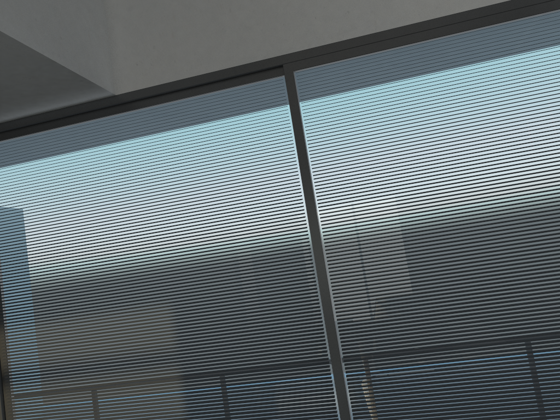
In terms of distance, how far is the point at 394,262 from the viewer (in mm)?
2385

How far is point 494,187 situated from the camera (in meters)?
2.31

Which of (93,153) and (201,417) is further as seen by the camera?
(93,153)

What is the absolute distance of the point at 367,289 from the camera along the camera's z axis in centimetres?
240

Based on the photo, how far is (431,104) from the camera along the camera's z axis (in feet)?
7.88

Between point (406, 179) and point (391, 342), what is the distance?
0.80 metres

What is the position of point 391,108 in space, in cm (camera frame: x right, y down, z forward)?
(56, -51, 244)

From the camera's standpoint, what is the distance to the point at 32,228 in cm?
281

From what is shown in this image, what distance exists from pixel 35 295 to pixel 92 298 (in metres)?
0.35

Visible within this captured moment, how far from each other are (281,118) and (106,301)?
1.39 metres

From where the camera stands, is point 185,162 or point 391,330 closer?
point 391,330

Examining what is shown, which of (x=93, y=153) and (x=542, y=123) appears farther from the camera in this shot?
(x=93, y=153)

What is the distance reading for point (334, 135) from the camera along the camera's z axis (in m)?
2.49

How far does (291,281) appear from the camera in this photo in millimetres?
2476

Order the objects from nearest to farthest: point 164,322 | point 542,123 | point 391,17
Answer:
1. point 542,123
2. point 391,17
3. point 164,322

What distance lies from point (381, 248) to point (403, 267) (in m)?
0.14

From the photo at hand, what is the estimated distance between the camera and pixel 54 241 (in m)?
2.81

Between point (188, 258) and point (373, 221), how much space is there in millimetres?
1008

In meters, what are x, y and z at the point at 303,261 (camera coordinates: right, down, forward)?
(0.12, 0.26, 2.47)

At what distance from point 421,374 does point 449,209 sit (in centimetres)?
81

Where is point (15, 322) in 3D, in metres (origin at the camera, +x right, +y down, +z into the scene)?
(-1.55, 0.66, 2.83)

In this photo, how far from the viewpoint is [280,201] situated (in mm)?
2553

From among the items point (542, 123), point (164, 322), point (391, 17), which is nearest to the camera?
point (542, 123)
